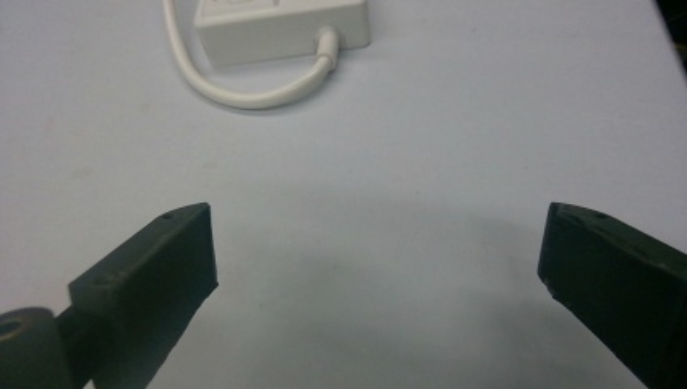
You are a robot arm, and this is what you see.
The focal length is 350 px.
Q: Given the point at (179, 20) and the point at (624, 344), return the one closer to the camera.
A: The point at (624, 344).
Q: What's the depth to the point at (140, 34)?
A: 0.214 m.
Q: In this picture, how far from the camera is the point at (18, 271)?
A: 0.131 m.
Q: From the point at (451, 122), how far is the point at (140, 34)?
A: 0.194 m.
Q: Can you measure the point at (629, 141) to the point at (624, 344)?
A: 0.108 m.
Q: At what distance from the camera does the point at (123, 219) appear?
A: 0.140 m.
Q: is the point at (451, 122) further away than 0.081 m from cam
Answer yes or no.
A: Yes.
Q: What distance separates the point at (629, 141) from the camera?
A: 0.141 m.
